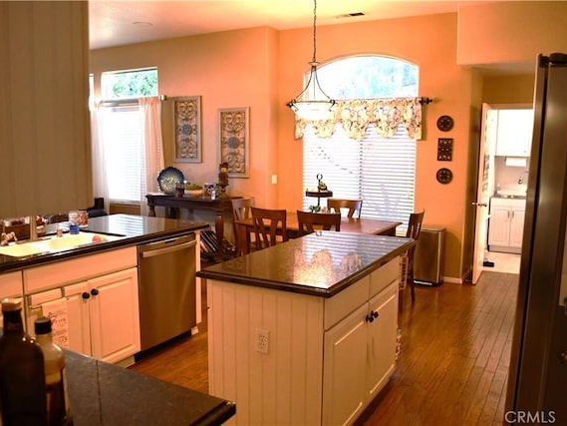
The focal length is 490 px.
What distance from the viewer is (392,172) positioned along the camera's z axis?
6.12 metres

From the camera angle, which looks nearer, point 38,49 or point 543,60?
point 38,49

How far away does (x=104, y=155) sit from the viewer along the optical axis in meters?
8.05

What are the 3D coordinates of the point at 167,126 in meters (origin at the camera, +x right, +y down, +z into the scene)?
(-1.72, -1.29, 7.36)

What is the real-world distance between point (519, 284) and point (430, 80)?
4.26 meters

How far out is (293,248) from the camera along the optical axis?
2925mm

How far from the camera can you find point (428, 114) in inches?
226

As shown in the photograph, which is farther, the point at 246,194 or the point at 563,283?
the point at 246,194

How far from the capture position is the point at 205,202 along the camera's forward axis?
647 centimetres

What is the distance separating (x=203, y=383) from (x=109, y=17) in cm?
476

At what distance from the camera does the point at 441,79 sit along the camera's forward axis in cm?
561

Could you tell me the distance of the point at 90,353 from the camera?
10.1 feet

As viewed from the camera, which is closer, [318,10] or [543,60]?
[543,60]

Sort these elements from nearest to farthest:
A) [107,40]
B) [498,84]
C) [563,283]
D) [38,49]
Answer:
[38,49] < [563,283] < [498,84] < [107,40]

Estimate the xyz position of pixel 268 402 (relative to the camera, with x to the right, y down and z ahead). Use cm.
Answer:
(-7, 90, 233)

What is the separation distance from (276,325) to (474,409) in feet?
4.94

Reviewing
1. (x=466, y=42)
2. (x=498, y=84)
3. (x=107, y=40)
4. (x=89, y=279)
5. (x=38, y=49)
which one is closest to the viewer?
(x=38, y=49)

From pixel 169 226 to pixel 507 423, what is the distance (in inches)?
103

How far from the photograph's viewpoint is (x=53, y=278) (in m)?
2.83

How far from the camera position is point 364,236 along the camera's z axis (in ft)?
10.8

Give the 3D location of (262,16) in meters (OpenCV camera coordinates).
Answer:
(-0.25, -2.35, 5.89)

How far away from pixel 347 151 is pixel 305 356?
4.47 meters

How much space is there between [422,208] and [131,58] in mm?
4941
